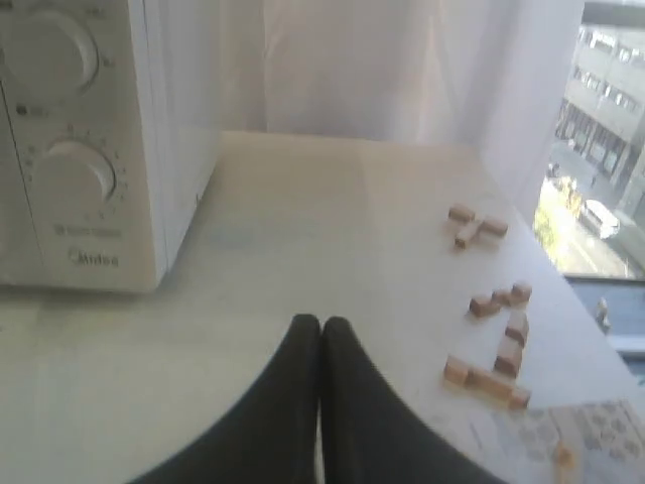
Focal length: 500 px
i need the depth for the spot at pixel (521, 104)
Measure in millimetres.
762 mm from the camera.
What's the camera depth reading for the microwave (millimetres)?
318 mm or so.
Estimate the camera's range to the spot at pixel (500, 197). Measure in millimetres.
Estimated at 616 mm.
